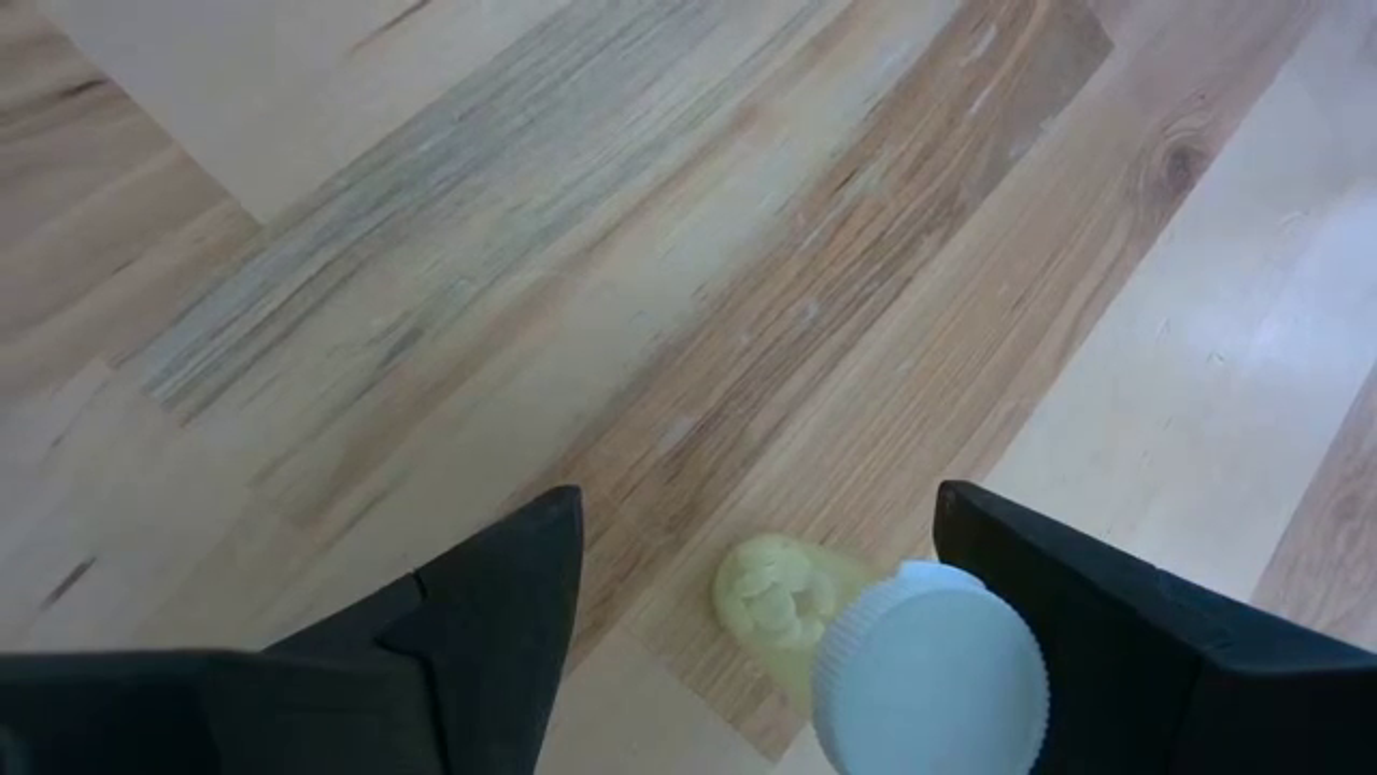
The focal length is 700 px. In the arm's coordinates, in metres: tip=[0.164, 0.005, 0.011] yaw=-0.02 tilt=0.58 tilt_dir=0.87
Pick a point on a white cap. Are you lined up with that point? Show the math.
White cap: pixel (930, 670)
Where the gripper would land: (701, 506)
Error right in the image ~ -0.004 m
Error up in the image ~ -0.012 m
Image right, in the arm's axes = (cos(yaw), sin(yaw)) = (cos(-0.02), sin(-0.02)) = (1.000, -0.020)
Image up, in the arm's axes = (-sin(yaw), cos(yaw)) = (0.020, 1.000)
Move = error right * image right + error up * image up = -0.004 * (1.000, -0.020) + (-0.012) * (0.020, 1.000) = (-0.004, -0.012) m
Goal = tip + move = (0.164, 0.005) + (-0.004, -0.012) = (0.160, -0.007) m
Distance to move = sqrt((-0.004)**2 + (-0.012)**2) = 0.013 m
Lined up (within 0.02 m)? 0.013 < 0.02, so yes
